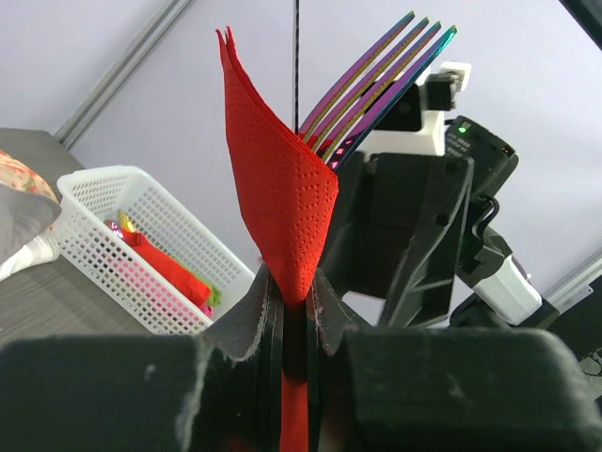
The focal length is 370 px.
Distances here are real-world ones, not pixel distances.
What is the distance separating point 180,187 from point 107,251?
0.34 metres

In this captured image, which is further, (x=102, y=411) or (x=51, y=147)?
(x=51, y=147)

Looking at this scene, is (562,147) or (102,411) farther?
(562,147)

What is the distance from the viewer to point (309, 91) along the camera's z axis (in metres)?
0.78

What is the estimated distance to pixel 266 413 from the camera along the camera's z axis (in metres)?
0.06

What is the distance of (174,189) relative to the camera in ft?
2.77

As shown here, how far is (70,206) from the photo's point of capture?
500 mm

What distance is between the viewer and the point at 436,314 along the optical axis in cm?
22.3

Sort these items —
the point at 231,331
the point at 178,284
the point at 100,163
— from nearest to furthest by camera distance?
the point at 231,331, the point at 178,284, the point at 100,163

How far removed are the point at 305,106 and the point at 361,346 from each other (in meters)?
0.80

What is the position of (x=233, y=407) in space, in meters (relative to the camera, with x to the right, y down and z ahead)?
(-0.008, 0.022, 0.045)

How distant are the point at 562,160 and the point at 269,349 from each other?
2.994ft

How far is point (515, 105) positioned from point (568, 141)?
0.14 metres

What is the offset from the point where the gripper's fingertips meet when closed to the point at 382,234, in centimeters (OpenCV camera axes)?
(5.8, -1.4, 10.4)

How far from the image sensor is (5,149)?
629mm

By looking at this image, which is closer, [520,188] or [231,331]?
[231,331]

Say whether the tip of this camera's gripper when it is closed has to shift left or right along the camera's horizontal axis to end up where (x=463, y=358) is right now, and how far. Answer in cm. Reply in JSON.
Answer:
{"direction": "right", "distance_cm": 1.8}

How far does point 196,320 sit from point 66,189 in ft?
0.83

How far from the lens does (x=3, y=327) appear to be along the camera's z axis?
0.40 meters

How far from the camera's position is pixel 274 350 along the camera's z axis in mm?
65

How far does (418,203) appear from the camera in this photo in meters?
0.24

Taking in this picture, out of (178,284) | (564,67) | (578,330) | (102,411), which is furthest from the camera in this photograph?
(578,330)

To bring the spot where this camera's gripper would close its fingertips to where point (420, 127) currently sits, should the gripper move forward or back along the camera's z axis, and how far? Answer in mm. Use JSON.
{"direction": "forward", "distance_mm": 95}

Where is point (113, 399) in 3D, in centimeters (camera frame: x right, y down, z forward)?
(-1.5, 1.4, 3.0)

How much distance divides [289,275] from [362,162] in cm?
15.5

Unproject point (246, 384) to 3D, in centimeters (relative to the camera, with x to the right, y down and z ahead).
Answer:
(-0.7, 2.1, 4.9)

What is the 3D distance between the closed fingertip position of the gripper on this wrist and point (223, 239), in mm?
733
